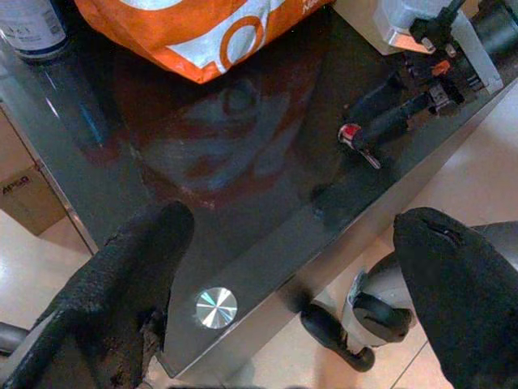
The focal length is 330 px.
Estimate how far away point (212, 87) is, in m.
0.347
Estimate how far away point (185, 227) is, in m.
0.095
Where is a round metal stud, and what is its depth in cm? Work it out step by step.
Location: (216, 306)
Edges: (216, 287), (216, 329)
Span in pixels = 329 − 287 = 42 px
Real span ≈ 2.8 cm
Distance from the camera = focal length × real span ÷ span in pixels = 330 × 2.8 ÷ 42 = 22.0 cm
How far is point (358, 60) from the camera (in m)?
0.382
